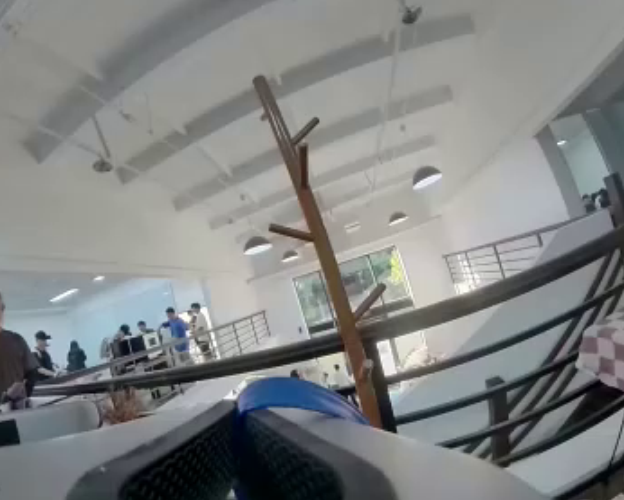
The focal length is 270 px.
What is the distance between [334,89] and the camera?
365.6cm

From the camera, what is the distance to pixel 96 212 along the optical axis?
132.13 inches

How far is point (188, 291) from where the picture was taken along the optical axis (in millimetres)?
5257

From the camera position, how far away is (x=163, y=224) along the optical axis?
15.079ft

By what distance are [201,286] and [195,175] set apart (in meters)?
2.323

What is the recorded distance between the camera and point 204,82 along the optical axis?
2.715 meters

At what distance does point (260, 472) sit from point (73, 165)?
13.678 feet

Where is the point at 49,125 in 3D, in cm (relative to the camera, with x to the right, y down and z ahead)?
(-271.7, -146.1, 198.5)

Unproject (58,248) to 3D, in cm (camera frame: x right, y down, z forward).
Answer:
(-352.3, -9.4, 282.5)

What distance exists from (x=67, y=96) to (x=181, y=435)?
333.9 cm

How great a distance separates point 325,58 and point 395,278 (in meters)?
5.054

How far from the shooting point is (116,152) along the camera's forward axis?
2982 mm

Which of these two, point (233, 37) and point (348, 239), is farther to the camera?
point (348, 239)

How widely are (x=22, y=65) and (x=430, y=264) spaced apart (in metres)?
7.581

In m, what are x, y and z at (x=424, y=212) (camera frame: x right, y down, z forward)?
(2.655, -0.892, 6.511)

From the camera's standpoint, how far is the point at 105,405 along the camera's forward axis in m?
0.841

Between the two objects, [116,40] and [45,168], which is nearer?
[116,40]

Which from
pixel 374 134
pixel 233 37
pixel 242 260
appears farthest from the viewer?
pixel 242 260

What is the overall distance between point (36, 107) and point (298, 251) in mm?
5731

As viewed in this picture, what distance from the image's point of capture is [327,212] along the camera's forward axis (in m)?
6.839

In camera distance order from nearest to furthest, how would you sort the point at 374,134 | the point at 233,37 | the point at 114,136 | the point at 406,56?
the point at 233,37 < the point at 114,136 < the point at 406,56 < the point at 374,134

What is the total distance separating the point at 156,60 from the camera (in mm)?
2085

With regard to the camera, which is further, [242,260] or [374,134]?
[242,260]
